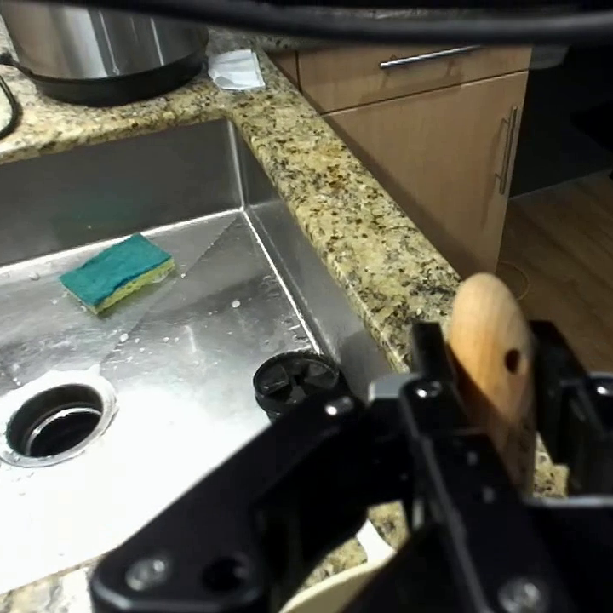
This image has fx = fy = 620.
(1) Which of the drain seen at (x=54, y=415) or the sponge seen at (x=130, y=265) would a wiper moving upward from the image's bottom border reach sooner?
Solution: The drain
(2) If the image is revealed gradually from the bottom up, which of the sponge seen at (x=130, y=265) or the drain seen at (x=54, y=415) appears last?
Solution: The sponge
